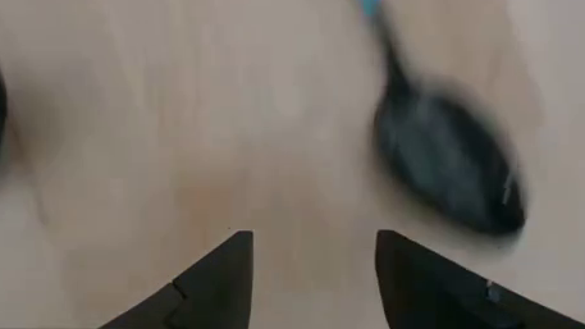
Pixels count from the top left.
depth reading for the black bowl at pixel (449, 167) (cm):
13.2
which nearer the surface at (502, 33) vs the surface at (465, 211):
surface at (465, 211)
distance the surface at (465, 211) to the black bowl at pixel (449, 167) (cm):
1.5
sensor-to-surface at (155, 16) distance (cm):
14.8
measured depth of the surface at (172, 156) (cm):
14.7
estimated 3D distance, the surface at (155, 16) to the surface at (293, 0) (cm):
5.1
